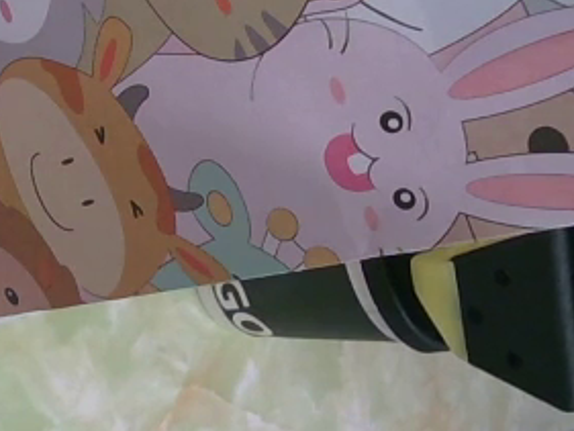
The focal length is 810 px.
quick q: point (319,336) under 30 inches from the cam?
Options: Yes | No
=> Yes
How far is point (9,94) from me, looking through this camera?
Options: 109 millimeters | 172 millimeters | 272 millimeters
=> 172 millimeters
